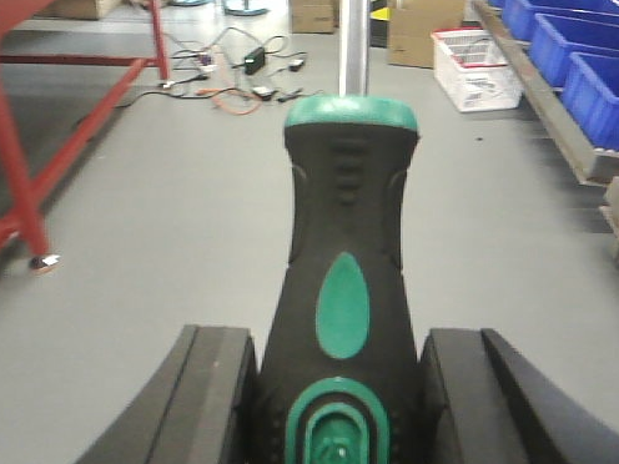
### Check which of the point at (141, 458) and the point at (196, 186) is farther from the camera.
the point at (196, 186)

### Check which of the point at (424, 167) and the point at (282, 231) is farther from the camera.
the point at (424, 167)

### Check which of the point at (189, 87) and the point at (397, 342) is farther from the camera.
the point at (189, 87)

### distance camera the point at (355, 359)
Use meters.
0.10 metres

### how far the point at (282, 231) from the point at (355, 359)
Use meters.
1.91 metres

